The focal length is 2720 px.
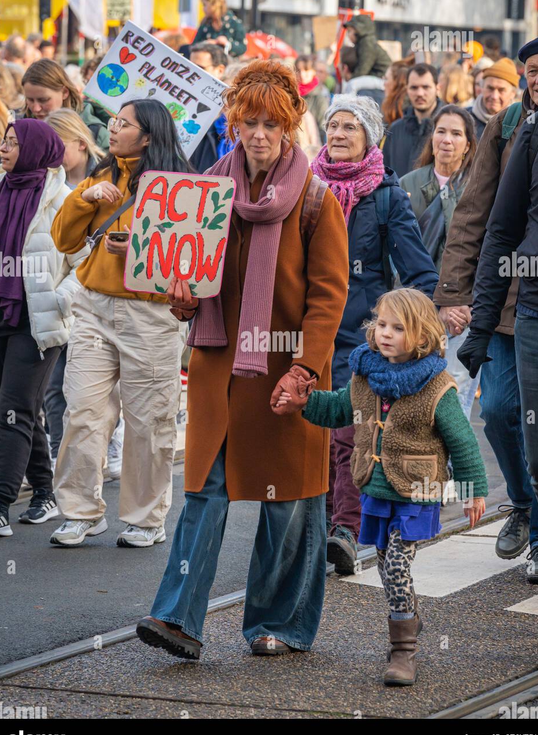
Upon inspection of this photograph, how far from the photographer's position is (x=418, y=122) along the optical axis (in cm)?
2141

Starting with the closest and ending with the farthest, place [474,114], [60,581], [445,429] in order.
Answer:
[445,429], [60,581], [474,114]

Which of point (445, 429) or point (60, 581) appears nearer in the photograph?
point (445, 429)

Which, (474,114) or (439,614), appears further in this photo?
(474,114)

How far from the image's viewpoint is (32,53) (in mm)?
35600

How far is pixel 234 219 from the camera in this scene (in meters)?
9.63

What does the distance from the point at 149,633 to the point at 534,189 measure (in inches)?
89.4

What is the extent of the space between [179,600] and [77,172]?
6158mm

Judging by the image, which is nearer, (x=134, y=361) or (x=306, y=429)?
(x=306, y=429)

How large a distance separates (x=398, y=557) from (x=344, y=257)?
1134 millimetres

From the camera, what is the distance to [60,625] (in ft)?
34.7

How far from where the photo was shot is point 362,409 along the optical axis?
9.51 metres

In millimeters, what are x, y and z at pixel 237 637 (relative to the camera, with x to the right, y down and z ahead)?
(-119, 1018, 10257)

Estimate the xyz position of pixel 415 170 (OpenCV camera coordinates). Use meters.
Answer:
(0.87, -1.17, 16.16)

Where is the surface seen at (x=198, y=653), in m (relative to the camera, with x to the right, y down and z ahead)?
(-0.25, 1.00, 9.46)

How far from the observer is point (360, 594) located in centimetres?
1141

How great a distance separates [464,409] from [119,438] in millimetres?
2104

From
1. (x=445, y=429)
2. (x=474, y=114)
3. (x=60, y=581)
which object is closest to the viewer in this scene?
(x=445, y=429)

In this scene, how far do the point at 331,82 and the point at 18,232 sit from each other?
3130 centimetres

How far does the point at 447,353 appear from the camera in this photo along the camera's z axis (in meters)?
15.6

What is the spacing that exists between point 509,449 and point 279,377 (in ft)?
9.75

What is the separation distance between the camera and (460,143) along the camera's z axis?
51.6 ft

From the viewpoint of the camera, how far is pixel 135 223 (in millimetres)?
9751
